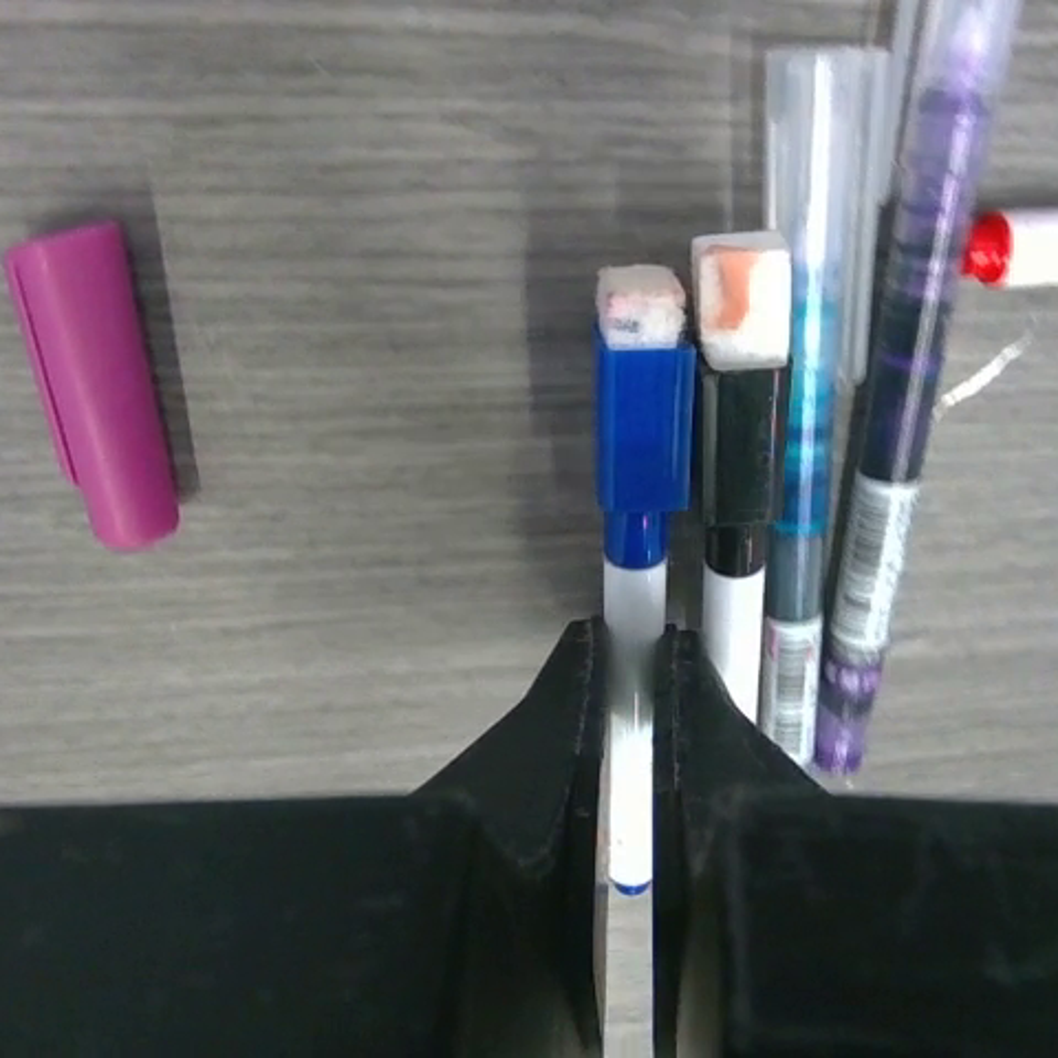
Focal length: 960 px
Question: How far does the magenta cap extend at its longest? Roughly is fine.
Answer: Best guess, 41 millimetres.

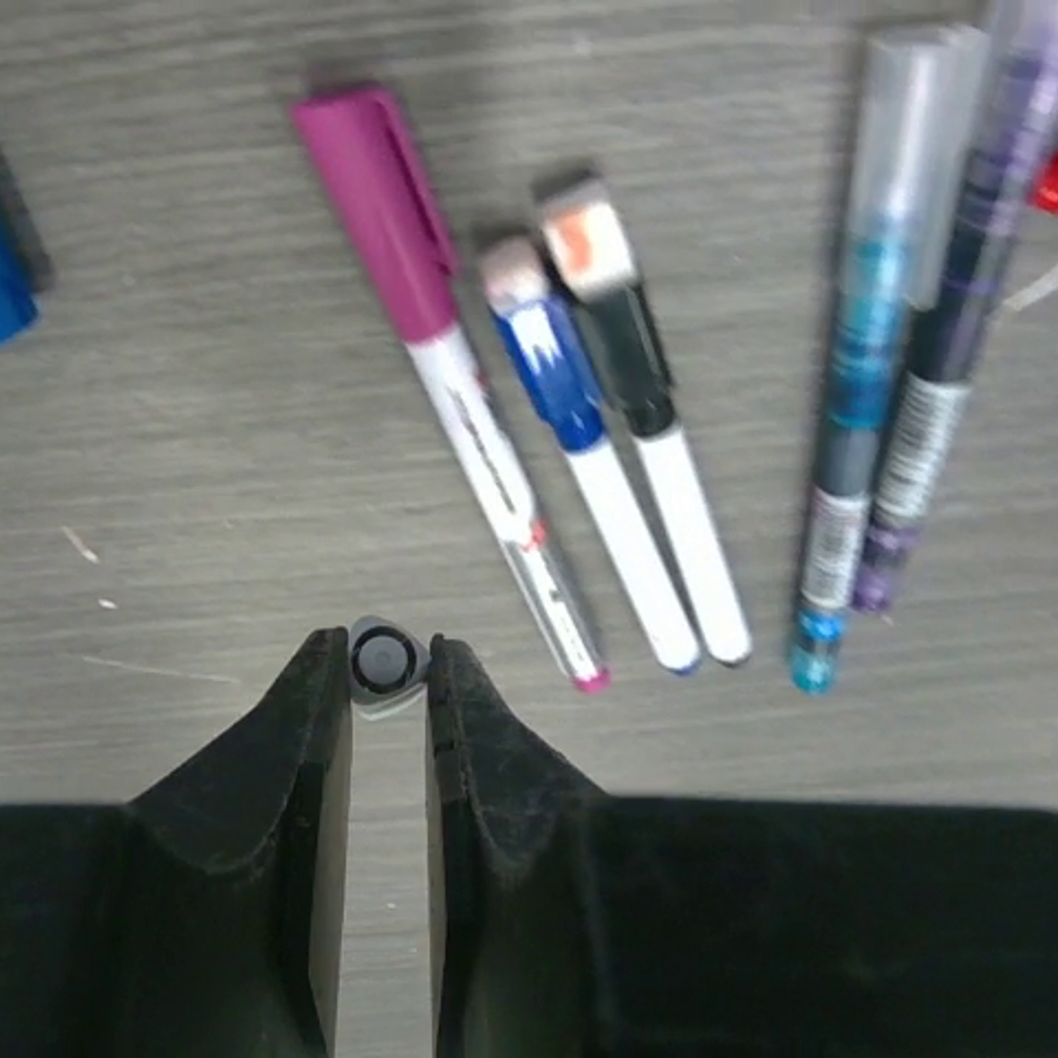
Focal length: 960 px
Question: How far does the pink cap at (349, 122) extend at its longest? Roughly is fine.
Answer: Best guess, 39 millimetres.

